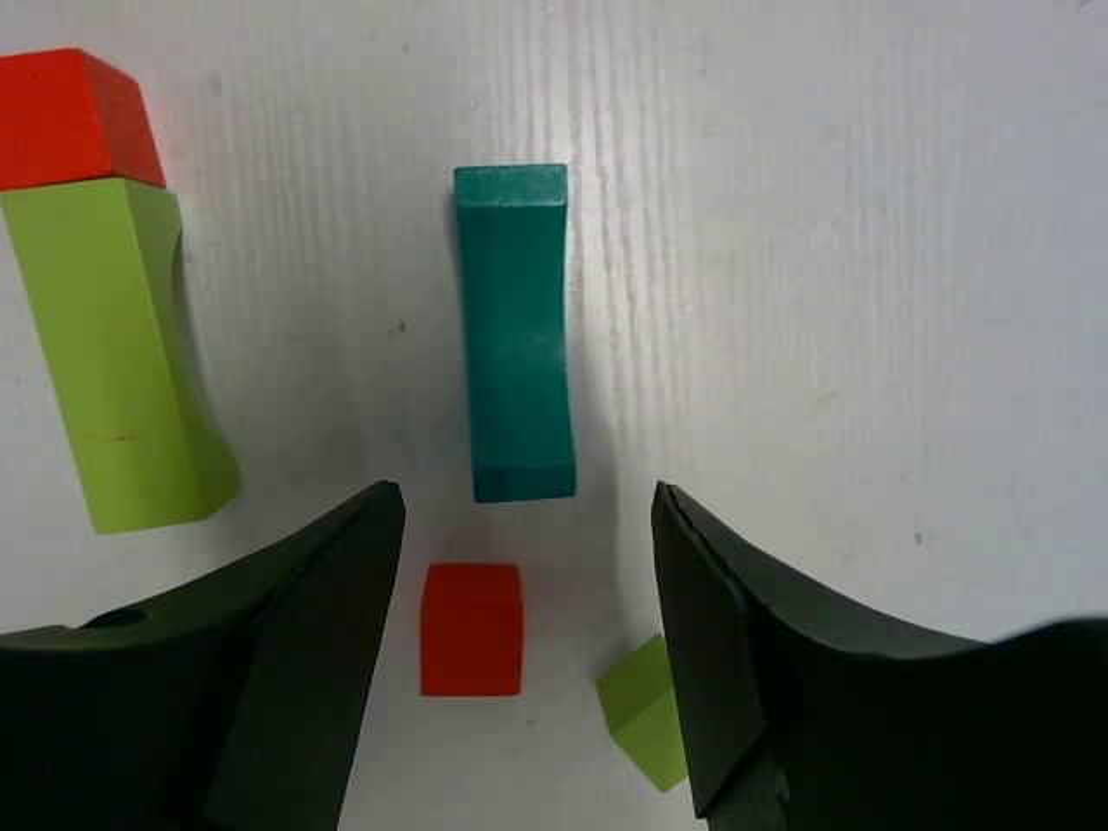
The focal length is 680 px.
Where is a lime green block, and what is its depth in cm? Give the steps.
Position in the image: (94, 243)
Endpoints: (83, 182), (168, 523)
Span in pixels = √((168 - 83)² + (523 - 182)²) = 351 px
Physical span ≈ 7.3 cm
Distance = focal length × physical span / span in pixels = 680 × 7.3 / 351 = 14.1 cm
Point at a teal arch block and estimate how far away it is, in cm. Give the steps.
Position in the image: (513, 206)
Endpoints: (511, 167), (520, 500)
Span in pixels = √((520 - 511)² + (500 - 167)²) = 333 px
Physical span ≈ 7.5 cm
Distance = focal length × physical span / span in pixels = 680 × 7.5 / 333 = 15.3 cm
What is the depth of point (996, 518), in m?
0.199
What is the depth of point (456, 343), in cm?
17.4
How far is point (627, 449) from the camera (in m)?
0.184
